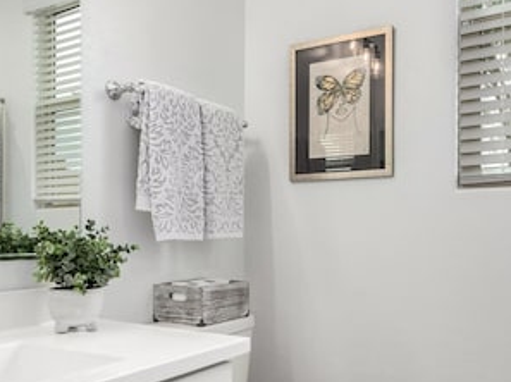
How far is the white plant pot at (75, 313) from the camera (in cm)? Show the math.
Endpoints: (47, 304), (102, 304)
Real size ≈ 13.5 cm
Apparent size = 102 − 47 = 55 px
Focal length ≈ 540 px
Distance from the camera = focal length × real size / apparent size = 540 × 13.5 / 55 = 132.5 cm
